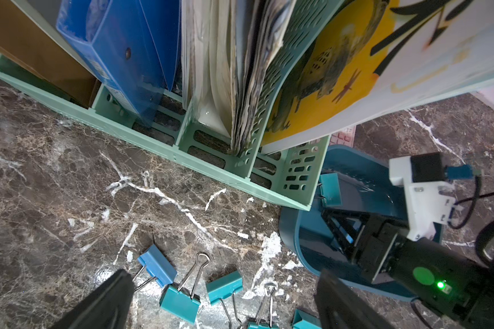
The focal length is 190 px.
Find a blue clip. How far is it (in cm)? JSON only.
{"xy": [153, 261], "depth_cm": 24.5}
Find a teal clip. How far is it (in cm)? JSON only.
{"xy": [182, 305], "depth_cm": 25.7}
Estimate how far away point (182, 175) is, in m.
0.28
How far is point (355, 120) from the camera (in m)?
0.14
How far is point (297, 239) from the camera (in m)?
0.24
